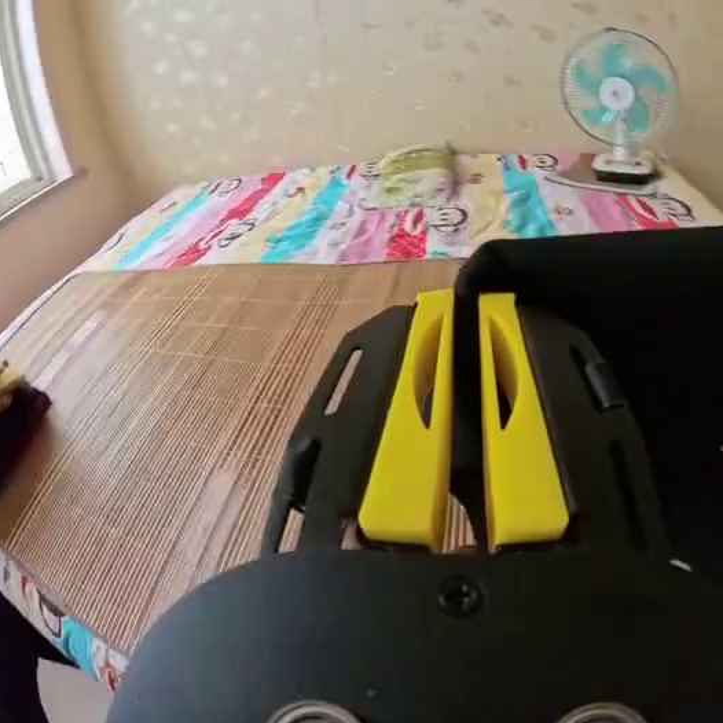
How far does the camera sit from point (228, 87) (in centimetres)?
139.3

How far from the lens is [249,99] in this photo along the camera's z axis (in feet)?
4.623

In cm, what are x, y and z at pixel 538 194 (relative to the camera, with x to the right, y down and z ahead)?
(51.8, -49.7, 98.6)

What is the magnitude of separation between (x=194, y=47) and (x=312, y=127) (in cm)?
71.0

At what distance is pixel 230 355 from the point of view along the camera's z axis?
2.430 feet

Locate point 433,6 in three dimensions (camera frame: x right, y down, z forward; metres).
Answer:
(0.179, -1.239, 0.963)

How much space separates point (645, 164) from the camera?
3.000 ft

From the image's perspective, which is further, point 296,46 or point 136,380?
point 296,46

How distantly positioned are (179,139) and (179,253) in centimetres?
91.6

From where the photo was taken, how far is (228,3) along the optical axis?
1.127 metres

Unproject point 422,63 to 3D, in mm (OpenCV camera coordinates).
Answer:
(171, -1087, 1130)

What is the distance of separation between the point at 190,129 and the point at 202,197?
0.384m

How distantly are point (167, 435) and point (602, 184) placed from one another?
1318 millimetres

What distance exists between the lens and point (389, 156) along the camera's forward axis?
4.309ft

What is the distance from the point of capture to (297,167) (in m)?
1.574

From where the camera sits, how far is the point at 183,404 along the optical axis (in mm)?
663

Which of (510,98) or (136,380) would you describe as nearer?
(136,380)

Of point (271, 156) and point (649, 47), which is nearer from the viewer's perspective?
point (649, 47)

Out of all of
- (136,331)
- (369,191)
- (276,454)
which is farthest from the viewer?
(369,191)

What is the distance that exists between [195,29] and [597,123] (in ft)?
5.631

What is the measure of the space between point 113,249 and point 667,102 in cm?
203.5

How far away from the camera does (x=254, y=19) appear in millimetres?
1157

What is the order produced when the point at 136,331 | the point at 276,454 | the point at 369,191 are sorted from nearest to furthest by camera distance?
the point at 276,454, the point at 136,331, the point at 369,191
